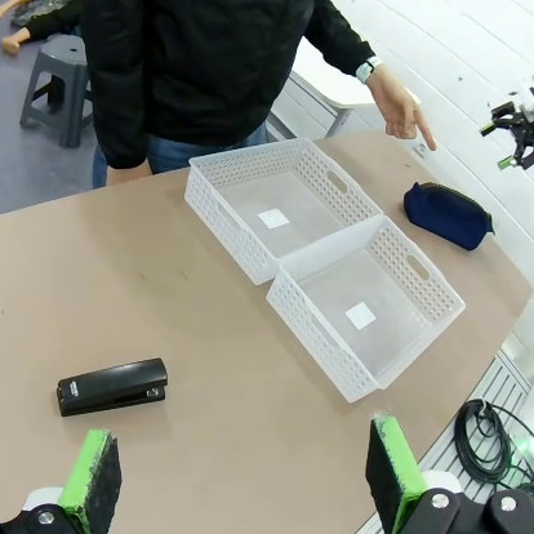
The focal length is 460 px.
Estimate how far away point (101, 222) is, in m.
0.637
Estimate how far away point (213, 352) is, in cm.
58.4
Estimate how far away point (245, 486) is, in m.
0.496
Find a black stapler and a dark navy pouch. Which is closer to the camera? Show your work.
Black stapler: at (139, 382), depth ≈ 47.2 cm
Dark navy pouch: at (437, 208), depth ≈ 89.8 cm
Comparison: 47.2 < 89.8
Answer: black stapler
